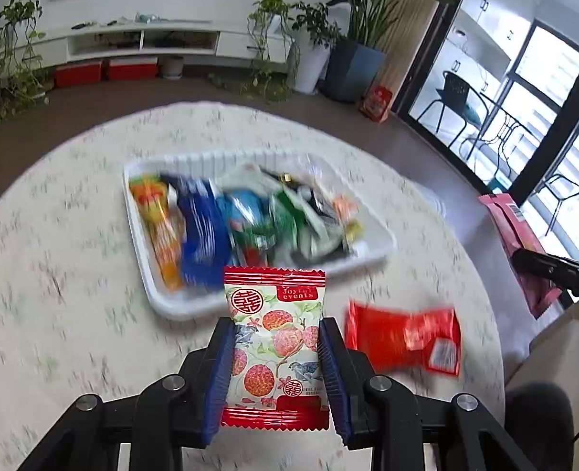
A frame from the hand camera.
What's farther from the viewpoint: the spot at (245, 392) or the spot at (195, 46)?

spot at (195, 46)

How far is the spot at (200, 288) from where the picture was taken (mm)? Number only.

264

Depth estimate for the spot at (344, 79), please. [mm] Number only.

2252

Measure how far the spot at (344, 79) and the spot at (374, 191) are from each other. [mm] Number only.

2185

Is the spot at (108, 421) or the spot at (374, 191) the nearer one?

spot at (108, 421)

